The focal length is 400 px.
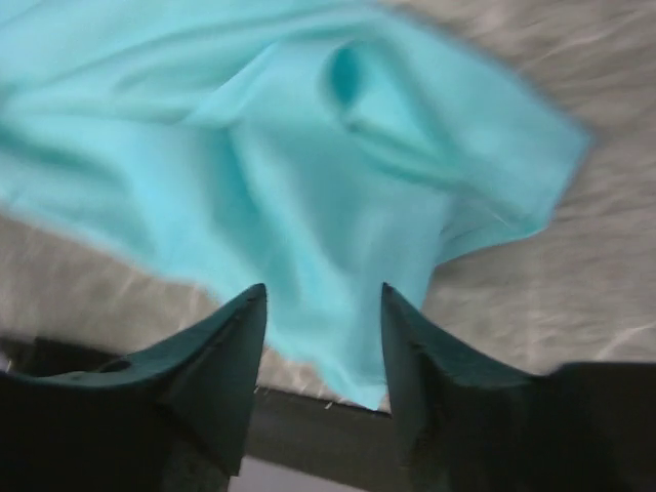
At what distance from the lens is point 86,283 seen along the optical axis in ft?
1.446

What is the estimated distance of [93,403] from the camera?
0.046 metres

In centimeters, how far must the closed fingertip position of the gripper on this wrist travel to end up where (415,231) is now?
11.2

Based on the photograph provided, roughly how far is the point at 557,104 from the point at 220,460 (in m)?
0.219

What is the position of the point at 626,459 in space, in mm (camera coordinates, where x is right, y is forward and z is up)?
(21, 29, -16)

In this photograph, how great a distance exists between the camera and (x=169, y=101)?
0.283 meters

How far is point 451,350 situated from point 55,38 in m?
0.365

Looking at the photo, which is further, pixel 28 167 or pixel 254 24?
pixel 28 167

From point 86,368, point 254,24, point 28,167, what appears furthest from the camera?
point 86,368

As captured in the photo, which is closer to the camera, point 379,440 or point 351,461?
point 379,440

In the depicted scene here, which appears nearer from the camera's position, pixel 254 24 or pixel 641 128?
pixel 641 128

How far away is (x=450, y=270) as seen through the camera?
10.65 inches

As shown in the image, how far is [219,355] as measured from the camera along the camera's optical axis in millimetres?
92

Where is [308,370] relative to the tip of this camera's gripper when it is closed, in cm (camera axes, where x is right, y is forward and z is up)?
(-2.1, 22.2, -9.8)

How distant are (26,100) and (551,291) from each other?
0.424 metres

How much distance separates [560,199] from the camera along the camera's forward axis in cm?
22.5

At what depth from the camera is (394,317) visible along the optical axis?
0.112 m

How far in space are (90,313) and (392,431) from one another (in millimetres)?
364

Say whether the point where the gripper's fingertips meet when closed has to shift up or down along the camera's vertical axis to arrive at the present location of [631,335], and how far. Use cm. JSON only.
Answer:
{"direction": "down", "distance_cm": 3.8}

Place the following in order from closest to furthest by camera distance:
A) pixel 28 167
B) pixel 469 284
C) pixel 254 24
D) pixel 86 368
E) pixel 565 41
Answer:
pixel 565 41, pixel 254 24, pixel 469 284, pixel 28 167, pixel 86 368

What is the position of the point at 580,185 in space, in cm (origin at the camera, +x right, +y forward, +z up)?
(13.4, 21.9, 3.2)

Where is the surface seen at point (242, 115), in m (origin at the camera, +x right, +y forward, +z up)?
(-0.061, 0.260, 0.084)

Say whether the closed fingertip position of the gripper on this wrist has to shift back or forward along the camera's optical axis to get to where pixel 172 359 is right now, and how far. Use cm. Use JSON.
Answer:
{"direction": "back", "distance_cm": 6.9}

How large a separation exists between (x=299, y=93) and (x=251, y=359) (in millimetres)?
173

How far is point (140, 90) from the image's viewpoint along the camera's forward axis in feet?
0.951

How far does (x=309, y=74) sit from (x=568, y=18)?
13.5cm

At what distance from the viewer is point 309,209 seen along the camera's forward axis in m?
0.250
